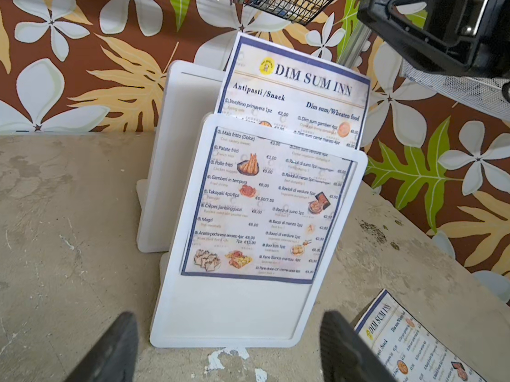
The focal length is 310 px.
The narrow rack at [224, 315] within 0.41 m of the fingers' ends? Yes.
